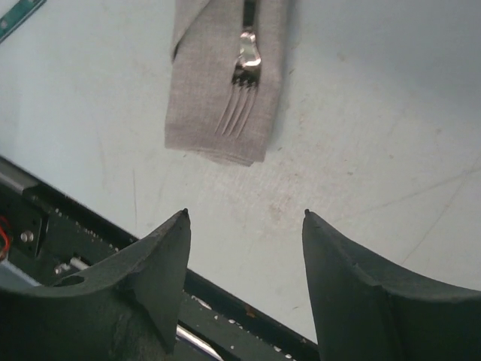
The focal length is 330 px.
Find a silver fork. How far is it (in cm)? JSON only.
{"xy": [245, 80], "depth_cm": 25.1}
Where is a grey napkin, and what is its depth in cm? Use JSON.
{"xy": [207, 28], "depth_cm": 24.7}
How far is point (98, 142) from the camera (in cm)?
33.0
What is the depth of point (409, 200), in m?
0.254
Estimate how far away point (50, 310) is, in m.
0.044
